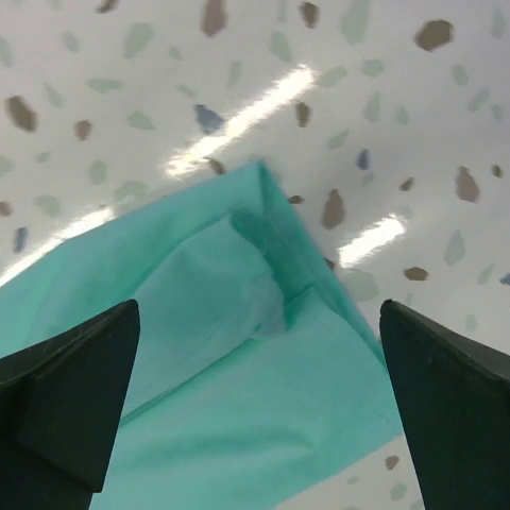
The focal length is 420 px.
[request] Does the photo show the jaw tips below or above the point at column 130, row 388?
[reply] above
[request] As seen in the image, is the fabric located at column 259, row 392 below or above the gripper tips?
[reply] below
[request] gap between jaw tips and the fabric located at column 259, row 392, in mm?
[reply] 128mm
